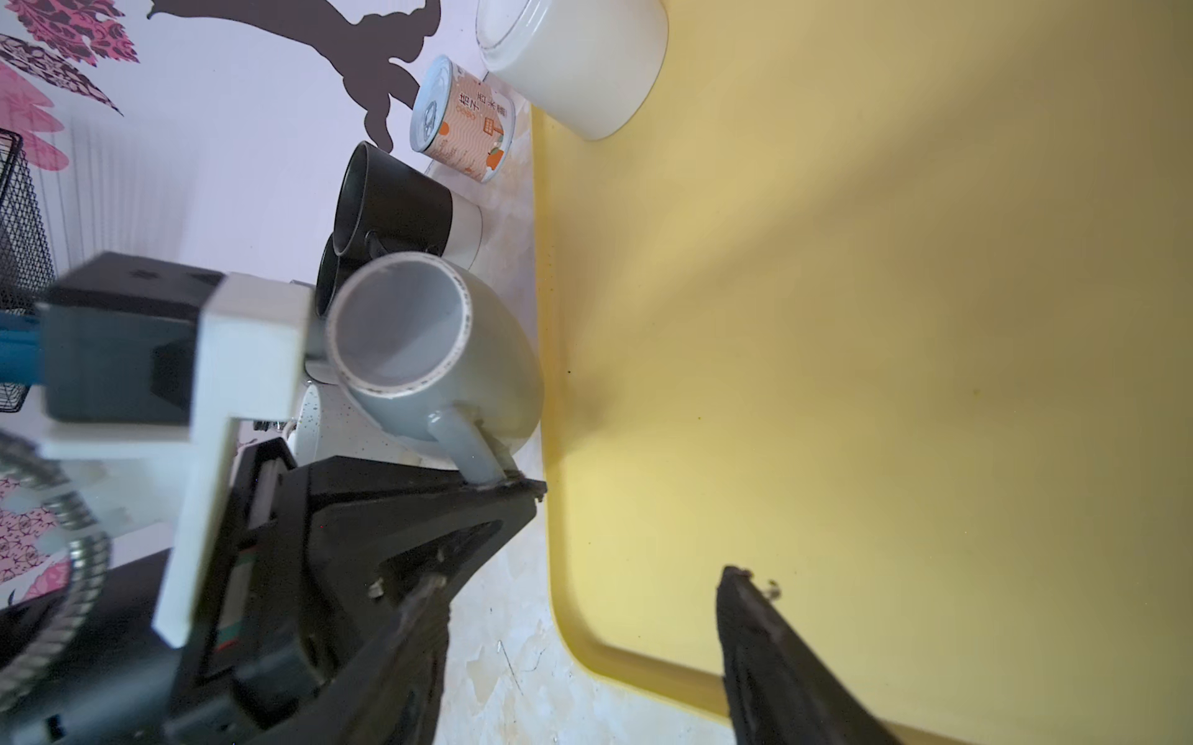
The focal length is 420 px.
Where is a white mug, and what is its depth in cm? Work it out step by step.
Position in the image: (573, 64)
Endpoints: (488, 70), (660, 70)
Apparent span = 660 - 488 = 172 px
Physical span: about 9.6 cm
Distance = focal length * physical span / apparent span = 420 * 9.6 / 172 = 23.4 cm
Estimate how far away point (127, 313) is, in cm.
8.8
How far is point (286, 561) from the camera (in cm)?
12.5
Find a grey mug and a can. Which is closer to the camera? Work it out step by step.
Grey mug: pixel (440, 347), depth: about 14.9 cm
Can: pixel (460, 126), depth: about 33.8 cm
Comparison: 14.9 < 33.8
Closer: grey mug
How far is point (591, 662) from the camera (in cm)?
20.6
